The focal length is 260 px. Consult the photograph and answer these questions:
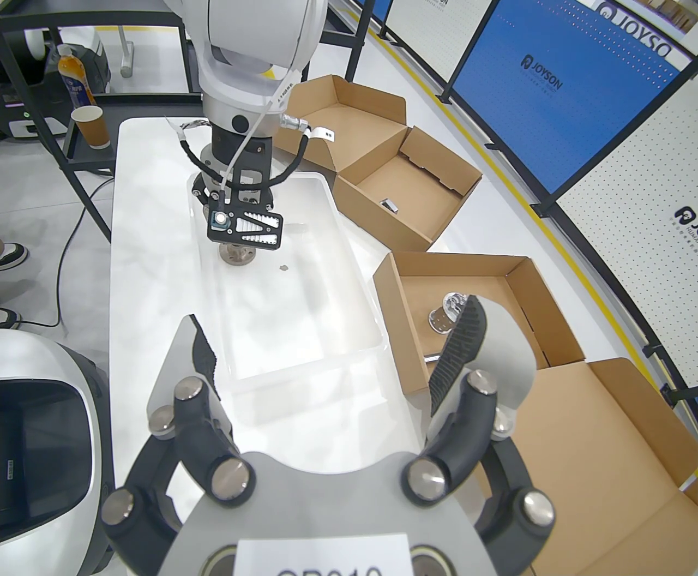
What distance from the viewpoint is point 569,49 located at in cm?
120.9

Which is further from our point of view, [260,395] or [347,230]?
[347,230]

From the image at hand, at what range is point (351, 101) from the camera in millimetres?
666

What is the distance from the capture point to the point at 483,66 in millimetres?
1589

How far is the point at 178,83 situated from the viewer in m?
1.52

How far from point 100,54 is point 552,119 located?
2.52 metres

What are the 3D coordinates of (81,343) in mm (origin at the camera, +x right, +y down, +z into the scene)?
(-823, 185, 780)

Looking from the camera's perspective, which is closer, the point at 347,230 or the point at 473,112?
the point at 347,230

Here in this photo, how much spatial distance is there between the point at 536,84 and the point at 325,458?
210.2cm

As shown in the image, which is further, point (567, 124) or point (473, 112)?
point (473, 112)

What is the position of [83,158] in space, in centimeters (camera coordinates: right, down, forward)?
(-72.5, -35.4, 67.5)

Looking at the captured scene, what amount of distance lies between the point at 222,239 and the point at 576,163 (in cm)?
203.1

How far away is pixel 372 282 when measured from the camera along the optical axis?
1.473ft

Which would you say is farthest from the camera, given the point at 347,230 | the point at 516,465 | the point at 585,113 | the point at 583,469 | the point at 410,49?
the point at 410,49

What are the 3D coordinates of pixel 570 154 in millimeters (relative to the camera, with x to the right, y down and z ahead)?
(1345, -772, 1447)

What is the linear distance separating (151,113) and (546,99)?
1972mm

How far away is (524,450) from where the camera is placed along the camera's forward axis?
0.28m

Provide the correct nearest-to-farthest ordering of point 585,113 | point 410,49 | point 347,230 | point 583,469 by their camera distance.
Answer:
1. point 583,469
2. point 347,230
3. point 585,113
4. point 410,49

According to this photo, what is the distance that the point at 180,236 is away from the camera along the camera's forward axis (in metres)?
0.39

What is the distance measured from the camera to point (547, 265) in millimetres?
1355

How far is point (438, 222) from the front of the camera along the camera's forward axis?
1.877 ft

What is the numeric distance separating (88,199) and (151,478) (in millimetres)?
1029

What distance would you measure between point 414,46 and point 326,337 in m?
2.57
